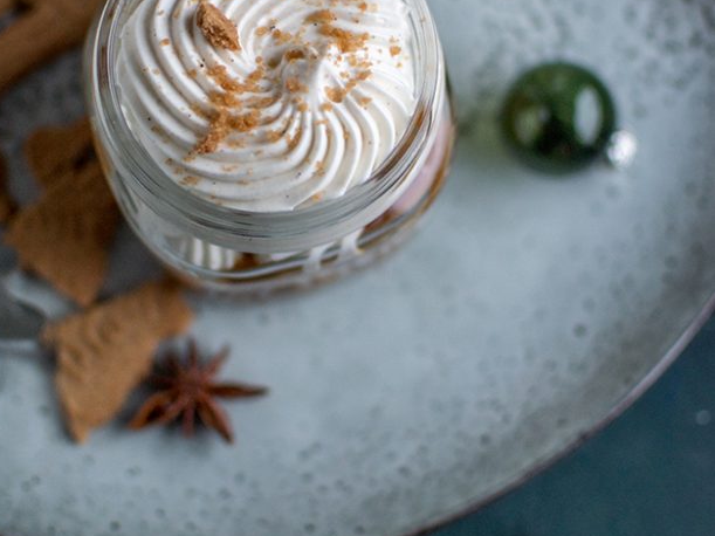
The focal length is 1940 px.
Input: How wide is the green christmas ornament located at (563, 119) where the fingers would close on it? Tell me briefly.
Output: 2.7 cm, roughly.
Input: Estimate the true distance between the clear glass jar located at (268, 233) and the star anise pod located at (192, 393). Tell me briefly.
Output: approx 8.2 cm
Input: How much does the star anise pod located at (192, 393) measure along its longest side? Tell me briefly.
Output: 3.1 cm or so.
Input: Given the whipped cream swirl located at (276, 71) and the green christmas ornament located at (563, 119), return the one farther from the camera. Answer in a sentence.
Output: The green christmas ornament is the more distant one.
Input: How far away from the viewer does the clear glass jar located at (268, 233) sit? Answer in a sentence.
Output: The clear glass jar located at (268, 233) sits about 39.0 cm away.
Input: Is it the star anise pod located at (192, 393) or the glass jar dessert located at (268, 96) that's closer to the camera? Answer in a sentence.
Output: That would be the glass jar dessert.
